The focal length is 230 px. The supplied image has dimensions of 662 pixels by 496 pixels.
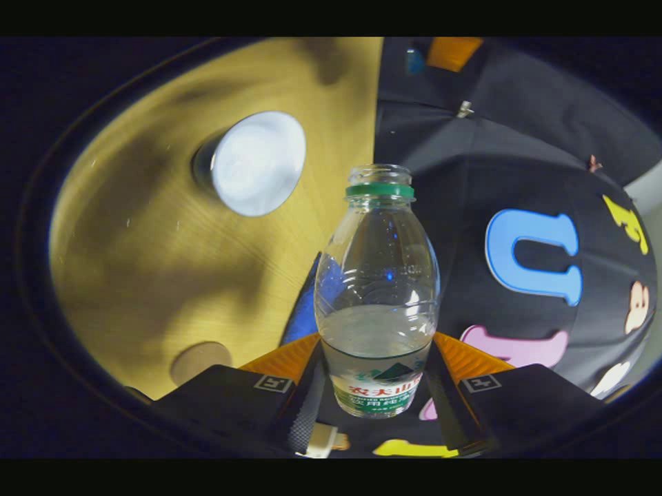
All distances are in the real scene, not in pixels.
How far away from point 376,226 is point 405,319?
4.9 cm

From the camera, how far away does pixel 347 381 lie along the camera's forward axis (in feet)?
0.340

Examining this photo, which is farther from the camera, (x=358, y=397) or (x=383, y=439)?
(x=383, y=439)

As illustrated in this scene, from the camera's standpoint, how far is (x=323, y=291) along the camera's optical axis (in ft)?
0.349

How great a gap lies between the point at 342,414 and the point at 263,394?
0.494m

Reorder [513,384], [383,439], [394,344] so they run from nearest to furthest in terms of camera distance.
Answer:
1. [513,384]
2. [394,344]
3. [383,439]

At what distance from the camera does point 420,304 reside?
9.2 cm

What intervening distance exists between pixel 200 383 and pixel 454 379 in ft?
0.369

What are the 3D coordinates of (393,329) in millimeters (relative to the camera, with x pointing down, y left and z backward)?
(41, -27, -92)

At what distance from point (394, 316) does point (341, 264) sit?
0.114 feet

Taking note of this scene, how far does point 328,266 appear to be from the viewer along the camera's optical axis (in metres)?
0.105

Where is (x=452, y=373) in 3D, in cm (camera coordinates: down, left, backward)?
(6.5, -5.4, -7.8)

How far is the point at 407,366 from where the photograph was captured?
9.4 cm

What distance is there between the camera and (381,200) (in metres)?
0.099

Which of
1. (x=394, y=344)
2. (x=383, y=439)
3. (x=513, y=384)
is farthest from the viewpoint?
(x=383, y=439)

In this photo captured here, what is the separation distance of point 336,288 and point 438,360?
71 mm

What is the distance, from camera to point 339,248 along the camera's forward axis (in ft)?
0.340

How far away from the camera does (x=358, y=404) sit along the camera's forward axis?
0.104 metres

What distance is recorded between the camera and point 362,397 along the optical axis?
10.1 centimetres

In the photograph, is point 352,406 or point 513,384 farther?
point 352,406

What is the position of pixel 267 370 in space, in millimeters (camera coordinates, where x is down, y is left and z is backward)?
(66, 34, -93)

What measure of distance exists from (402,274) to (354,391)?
0.082m

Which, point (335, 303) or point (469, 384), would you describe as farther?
point (335, 303)
